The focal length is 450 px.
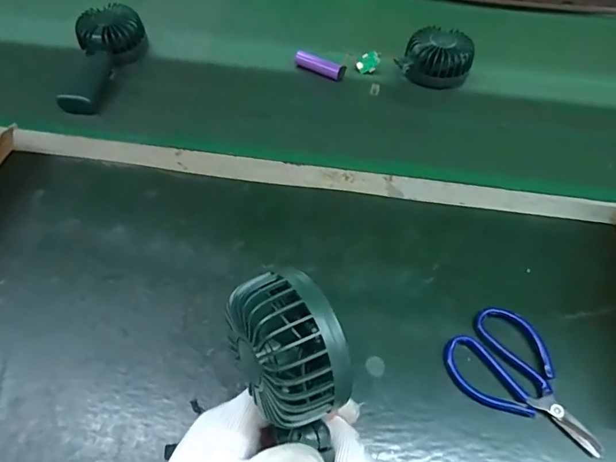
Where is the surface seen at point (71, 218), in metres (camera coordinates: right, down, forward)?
(-0.240, -0.013, 0.458)

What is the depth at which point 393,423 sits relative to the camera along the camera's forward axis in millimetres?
357

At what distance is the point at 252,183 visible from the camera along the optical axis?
0.48 metres

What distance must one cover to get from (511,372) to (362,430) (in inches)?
5.23

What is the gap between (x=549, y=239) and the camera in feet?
1.48

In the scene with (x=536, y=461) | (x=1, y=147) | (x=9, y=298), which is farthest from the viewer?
(x=1, y=147)

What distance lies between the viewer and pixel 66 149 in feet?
1.66

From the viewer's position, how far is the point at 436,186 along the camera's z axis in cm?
49.0

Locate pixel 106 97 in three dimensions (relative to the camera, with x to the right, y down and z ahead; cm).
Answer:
(-25.7, -17.0, 57.2)

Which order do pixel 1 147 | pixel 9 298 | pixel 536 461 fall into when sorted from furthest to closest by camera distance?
pixel 1 147, pixel 9 298, pixel 536 461

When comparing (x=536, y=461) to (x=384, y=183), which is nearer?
(x=536, y=461)

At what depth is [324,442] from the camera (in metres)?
0.27

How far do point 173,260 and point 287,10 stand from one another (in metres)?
0.59

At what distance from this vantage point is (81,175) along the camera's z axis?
49.0cm

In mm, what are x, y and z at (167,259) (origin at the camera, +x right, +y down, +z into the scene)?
(-135, 27, 434)

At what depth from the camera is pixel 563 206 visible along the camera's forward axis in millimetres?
475

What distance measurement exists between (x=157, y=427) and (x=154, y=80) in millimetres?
425

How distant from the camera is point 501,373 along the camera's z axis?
370mm

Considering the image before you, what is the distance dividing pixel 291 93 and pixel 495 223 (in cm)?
29.8

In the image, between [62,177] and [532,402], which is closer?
[532,402]

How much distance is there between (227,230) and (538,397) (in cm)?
31.1

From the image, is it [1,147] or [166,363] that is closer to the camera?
[166,363]

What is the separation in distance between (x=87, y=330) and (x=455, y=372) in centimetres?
31.8
